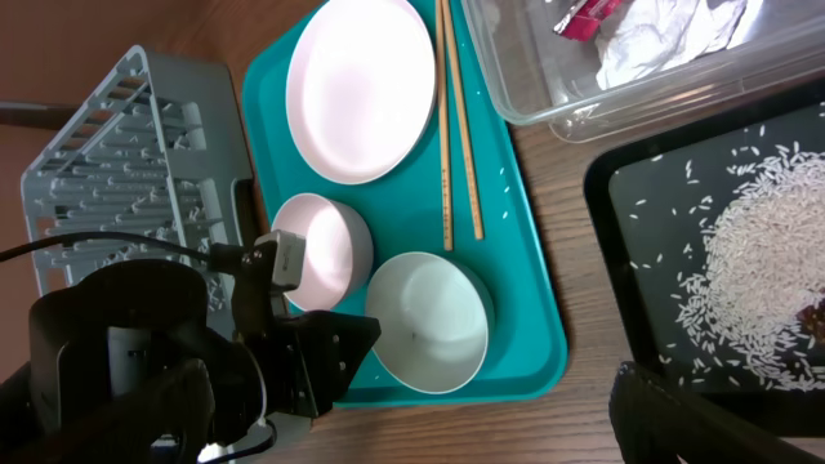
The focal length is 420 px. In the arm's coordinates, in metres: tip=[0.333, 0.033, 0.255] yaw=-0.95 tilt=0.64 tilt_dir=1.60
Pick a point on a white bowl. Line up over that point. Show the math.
White bowl: pixel (428, 297)
Going straight down, the gripper lands at: (593, 251)
Gap right in the image ≈ -0.142 m
Gap up in the image ≈ -0.054 m
Image right, in the arm's axes = (cos(yaw), sin(yaw)) = (cos(-0.95), sin(-0.95)) = (0.582, -0.813)
Image up, in the arm's axes = (-sin(yaw), cos(yaw)) = (0.813, 0.582)
Move = gap right · image right + gap up · image up = -0.142 · (0.582, -0.813) + (-0.054) · (0.813, 0.582) = (-0.127, 0.084) m
Goal = tip + move = (0.333, 0.033) + (-0.127, 0.084) = (0.206, 0.117) m
Distance to move = √((-0.127)² + 0.084²) = 0.152 m
Lined up to begin with (within 0.02 m)? 0.152 ≥ 0.02, so no
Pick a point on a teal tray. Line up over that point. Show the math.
Teal tray: pixel (396, 201)
Going straight down, the gripper lands at: (593, 251)
Gap right in the image ≈ -0.181 m
Gap up in the image ≈ 0.035 m
Image right, in the arm's axes = (cos(yaw), sin(yaw)) = (cos(-0.95), sin(-0.95)) = (0.582, -0.813)
Image up, in the arm's axes = (-sin(yaw), cos(yaw)) = (0.813, 0.582)
Move = gap right · image right + gap up · image up = -0.181 · (0.582, -0.813) + 0.035 · (0.813, 0.582) = (-0.077, 0.168) m
Goal = tip + move = (0.333, 0.033) + (-0.077, 0.168) = (0.256, 0.201) m
Distance to move = √((-0.077)² + 0.168²) = 0.185 m
Lined up to begin with (within 0.02 m)? 0.185 ≥ 0.02, so no
